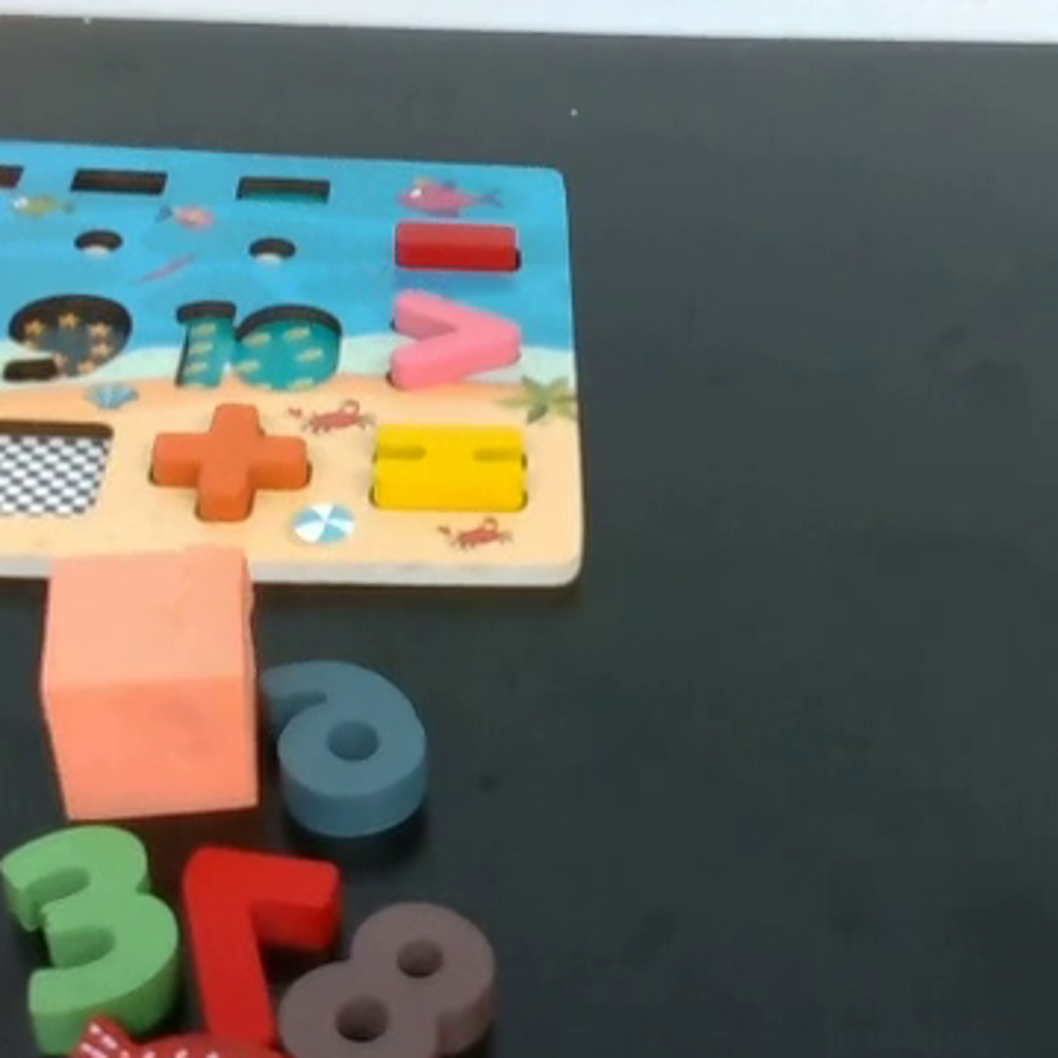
[request] What's the distance from my viewpoint to the orange cube? [millimeters] No need to be exact. Tell me briefly.
[reply] Approximately 279 millimetres.
[request] Tell me if the orange cube would slide into a 18 millimetres opening without touching the sides. Write 1 for yes and 0 for no.
[reply] 0
